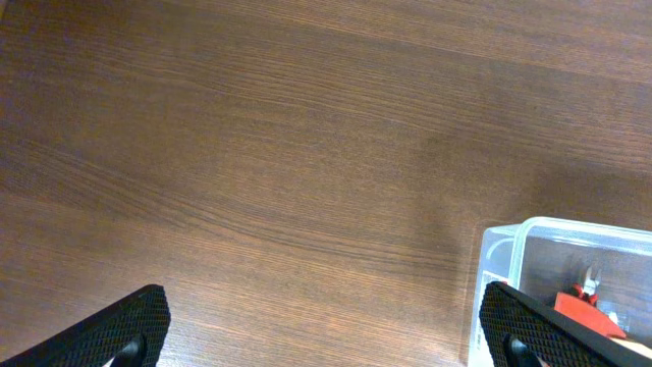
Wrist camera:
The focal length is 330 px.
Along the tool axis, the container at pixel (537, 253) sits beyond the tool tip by 23 cm.
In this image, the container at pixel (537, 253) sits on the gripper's right.
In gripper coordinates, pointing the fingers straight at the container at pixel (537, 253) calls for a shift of 24 cm right and 16 cm down.
